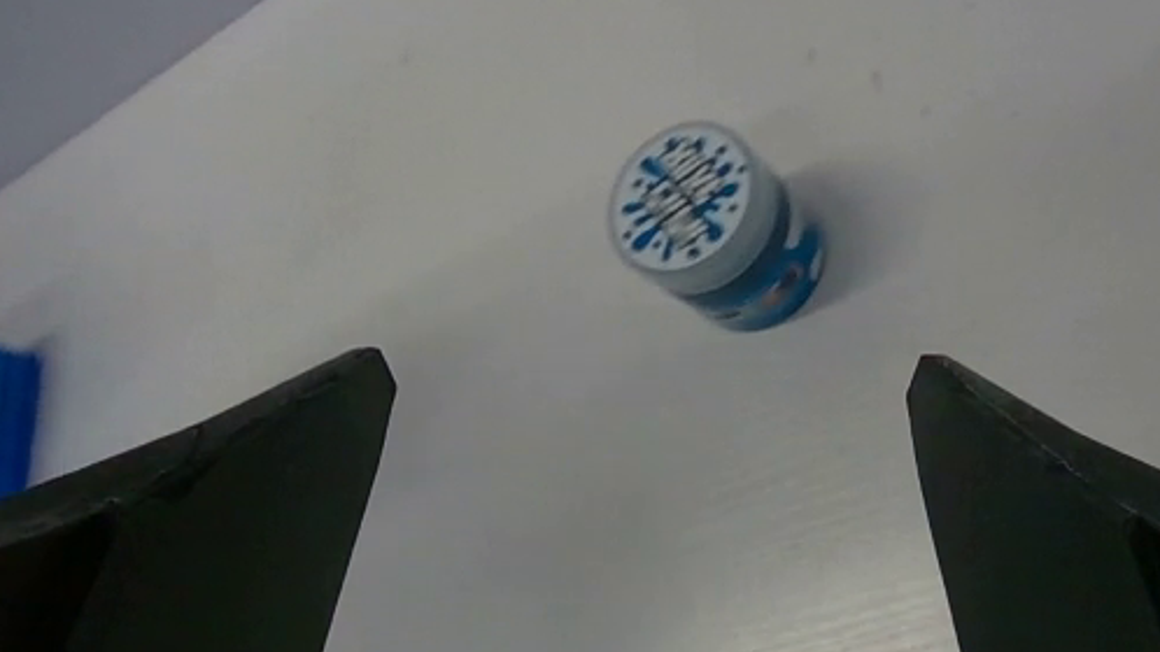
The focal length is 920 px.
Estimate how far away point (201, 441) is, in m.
0.10
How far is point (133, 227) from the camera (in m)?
0.66
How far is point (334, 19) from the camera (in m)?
0.63
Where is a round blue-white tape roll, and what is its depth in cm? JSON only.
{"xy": [702, 220], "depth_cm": 33.4}
